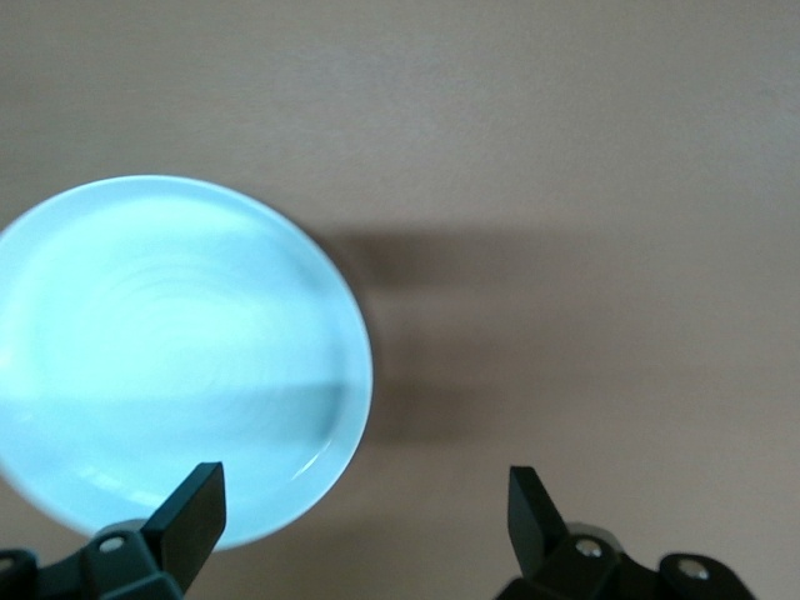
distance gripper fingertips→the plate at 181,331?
12.9 cm in a straight line.

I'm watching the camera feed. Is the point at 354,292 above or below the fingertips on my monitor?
In the picture, the point at 354,292 is above the fingertips.

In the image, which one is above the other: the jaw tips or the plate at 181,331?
In the image, the plate at 181,331 is above the jaw tips.

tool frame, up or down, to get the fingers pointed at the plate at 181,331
It's up.

